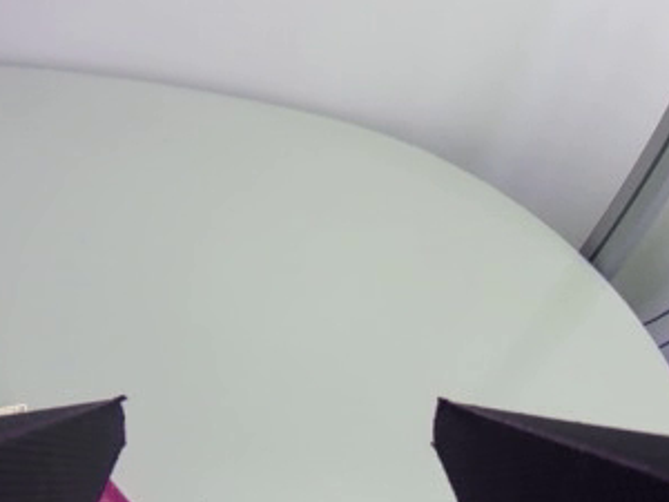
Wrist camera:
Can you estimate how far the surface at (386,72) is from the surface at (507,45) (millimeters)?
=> About 196 millimeters.
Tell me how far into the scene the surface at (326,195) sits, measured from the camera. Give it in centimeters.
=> About 59.6 centimeters.
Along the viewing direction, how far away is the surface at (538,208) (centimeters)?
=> About 91.0 centimeters.
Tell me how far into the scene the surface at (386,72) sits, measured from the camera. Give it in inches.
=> About 29.1 inches.
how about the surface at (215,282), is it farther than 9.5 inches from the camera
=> Yes.
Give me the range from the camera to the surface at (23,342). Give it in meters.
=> About 0.328 meters.
